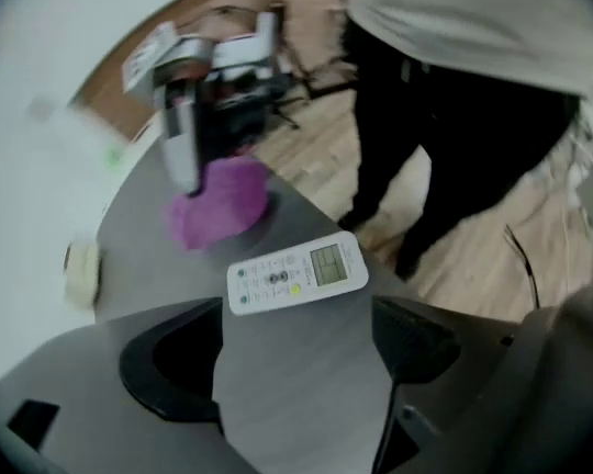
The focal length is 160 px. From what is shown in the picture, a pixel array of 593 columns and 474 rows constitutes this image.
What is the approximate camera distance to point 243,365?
0.152 meters

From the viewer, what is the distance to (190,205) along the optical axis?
0.128m

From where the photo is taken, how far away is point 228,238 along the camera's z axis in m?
0.201

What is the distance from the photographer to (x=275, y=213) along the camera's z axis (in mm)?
188

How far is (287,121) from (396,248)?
126.4cm

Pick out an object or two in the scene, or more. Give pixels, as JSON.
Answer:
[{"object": "remote control", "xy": [299, 272]}]

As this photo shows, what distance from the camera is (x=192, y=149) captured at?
10.9cm

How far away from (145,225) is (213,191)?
0.324 metres

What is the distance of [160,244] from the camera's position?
0.841 feet

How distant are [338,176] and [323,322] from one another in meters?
0.920

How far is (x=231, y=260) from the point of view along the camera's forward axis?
0.191 metres

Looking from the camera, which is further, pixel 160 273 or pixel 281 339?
pixel 160 273

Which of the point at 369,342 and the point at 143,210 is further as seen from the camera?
the point at 143,210

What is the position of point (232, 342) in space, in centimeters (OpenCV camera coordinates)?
(-7.0, 11.9, 16.3)

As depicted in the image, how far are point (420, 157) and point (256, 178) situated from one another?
114.7cm

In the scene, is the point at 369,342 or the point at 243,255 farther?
the point at 243,255

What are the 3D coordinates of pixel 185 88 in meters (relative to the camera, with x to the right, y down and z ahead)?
(-0.093, -0.120, 0.089)

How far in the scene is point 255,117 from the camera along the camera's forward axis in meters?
0.142
